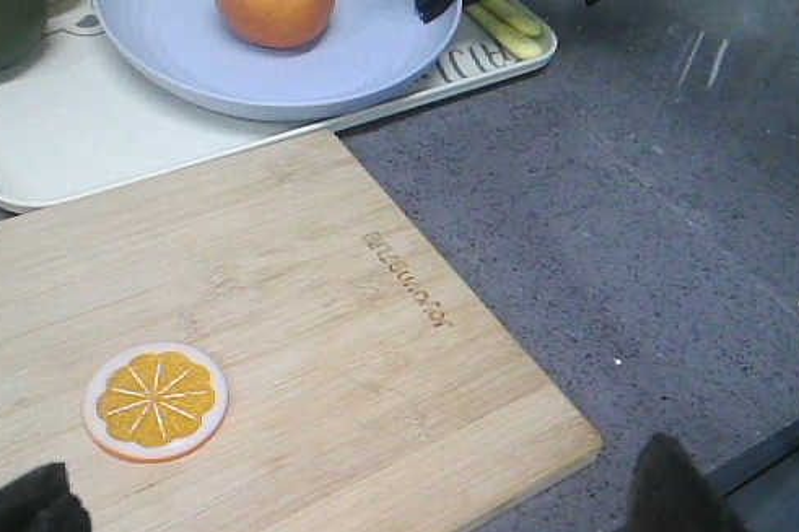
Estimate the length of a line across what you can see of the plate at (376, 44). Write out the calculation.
Physical size ≈ 18.2 cm
Edges: (127, 60), (435, 60)
Size in the image = 435 − 127 = 308 px
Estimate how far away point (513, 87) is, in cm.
52.3
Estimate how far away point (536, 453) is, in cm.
33.4
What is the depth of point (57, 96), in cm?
46.6
